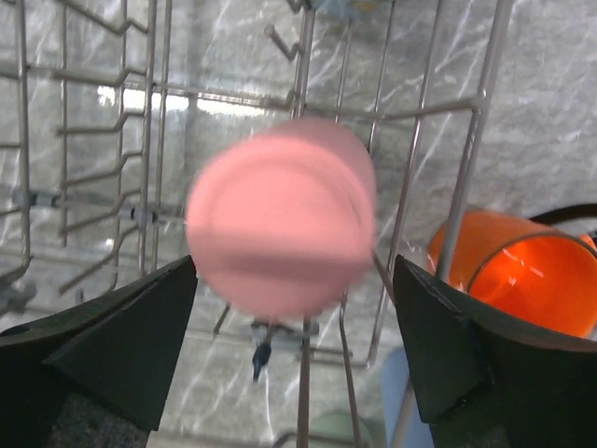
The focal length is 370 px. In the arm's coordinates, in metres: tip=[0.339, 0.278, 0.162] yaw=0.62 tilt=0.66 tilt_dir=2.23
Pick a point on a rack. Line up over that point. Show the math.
Rack: at (133, 209)
Where the gripper would land: (306, 206)
Gap right in the picture ≈ -0.118 m
Gap up in the picture ≈ 0.005 m
Picture right, in the arm's axes = (cos(yaw), sin(yaw)) = (cos(0.62), sin(0.62)) = (0.814, 0.581)
Picture up, in the arm's axes = (-sin(yaw), cos(yaw)) = (-0.581, 0.814)
Move = gap right × picture right + gap up × picture up = -0.118 × (0.814, 0.581) + 0.005 × (-0.581, 0.814) = (-0.099, -0.064) m
Target = tip + move = (0.339, 0.278) + (-0.099, -0.064) = (0.240, 0.214) m
Distance to move = √((-0.099)² + (-0.064)²) = 0.118 m
Lined up before moving (within 0.02 m)? 0.118 ≥ 0.02, so no
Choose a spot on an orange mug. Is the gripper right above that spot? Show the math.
Orange mug: at (529, 270)
Where the gripper would land: (306, 206)
Gap right in the picture ≈ 0.172 m
Gap up in the picture ≈ -0.044 m
Picture right, in the arm's axes = (cos(yaw), sin(yaw)) = (cos(0.62), sin(0.62)) = (0.814, 0.581)
Picture up, in the arm's axes = (-sin(yaw), cos(yaw)) = (-0.581, 0.814)
Move = gap right × picture right + gap up × picture up = 0.172 × (0.814, 0.581) + (-0.044) × (-0.581, 0.814) = (0.166, 0.064) m
Target = tip + move = (0.339, 0.278) + (0.166, 0.064) = (0.505, 0.342) m
Distance to move = √(0.166² + 0.064²) = 0.178 m
Lined up (within 0.02 m)? 0.178 ≥ 0.02, so no
